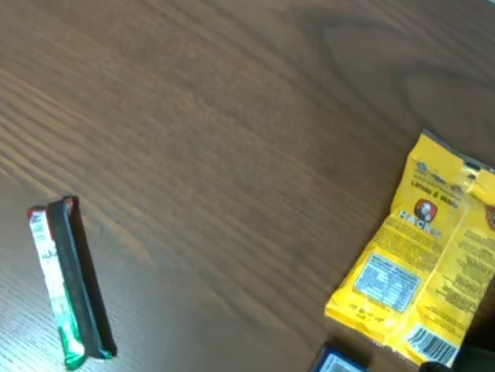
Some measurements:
- How long is the yellow packet @ (407, 297), as best you can tell, in metres?
- 0.165 m.
- Hey, how wide's the yellow packet @ (407, 297), in metres?
- 0.093 m.
